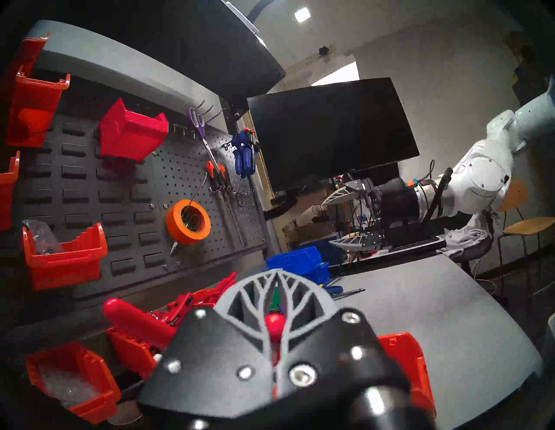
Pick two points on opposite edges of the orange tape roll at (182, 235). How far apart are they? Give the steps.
True span ≈ 11.4 cm
Opposite edges: (169, 232), (206, 211)
Span in pixels = √((206 - 169)² + (232 - 211)²) = 43 px
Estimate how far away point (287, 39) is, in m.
1.883
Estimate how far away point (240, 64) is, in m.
0.736
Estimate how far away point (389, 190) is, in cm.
33.0
